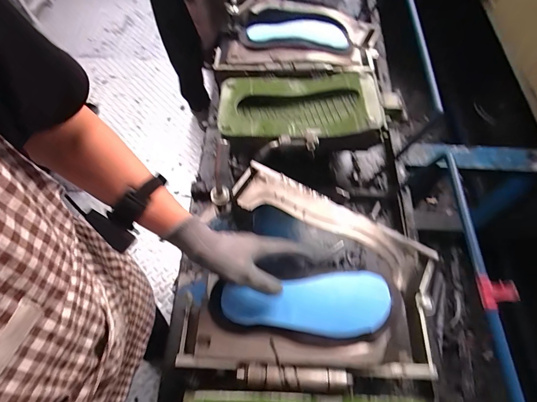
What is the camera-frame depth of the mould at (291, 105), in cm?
68.7
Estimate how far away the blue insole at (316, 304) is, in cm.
46.9
